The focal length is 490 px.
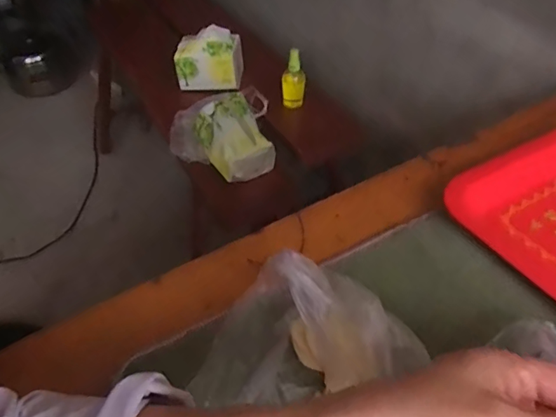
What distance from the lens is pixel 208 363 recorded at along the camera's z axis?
37.3cm

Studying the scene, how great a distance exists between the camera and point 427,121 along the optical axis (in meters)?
0.958

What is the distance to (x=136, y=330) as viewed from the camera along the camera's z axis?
0.434 metres

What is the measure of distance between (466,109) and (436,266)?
568 millimetres

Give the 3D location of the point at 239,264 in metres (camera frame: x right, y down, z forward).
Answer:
(-0.037, 0.053, 0.466)

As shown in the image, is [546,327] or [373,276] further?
[373,276]

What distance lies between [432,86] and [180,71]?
518 millimetres

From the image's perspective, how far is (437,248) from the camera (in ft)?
1.480

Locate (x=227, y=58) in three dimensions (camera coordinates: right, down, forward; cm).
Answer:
(-10.6, -31.4, 100.8)

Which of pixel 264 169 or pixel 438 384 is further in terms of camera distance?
pixel 264 169

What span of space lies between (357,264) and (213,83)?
0.697m

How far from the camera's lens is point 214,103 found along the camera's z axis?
81.2 cm

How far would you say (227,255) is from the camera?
46.7 centimetres

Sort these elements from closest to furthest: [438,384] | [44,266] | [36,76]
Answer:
[438,384] → [44,266] → [36,76]

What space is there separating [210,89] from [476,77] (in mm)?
531

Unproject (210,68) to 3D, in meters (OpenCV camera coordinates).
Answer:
(-0.143, -0.294, 1.011)

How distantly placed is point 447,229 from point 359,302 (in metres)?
0.152

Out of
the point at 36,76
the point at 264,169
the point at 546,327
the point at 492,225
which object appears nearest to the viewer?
the point at 546,327

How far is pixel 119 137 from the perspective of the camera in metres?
1.650

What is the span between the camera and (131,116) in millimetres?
1625

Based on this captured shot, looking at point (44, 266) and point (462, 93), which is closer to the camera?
point (462, 93)

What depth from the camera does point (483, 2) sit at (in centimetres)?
86.0

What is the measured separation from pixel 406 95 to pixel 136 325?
0.756 m
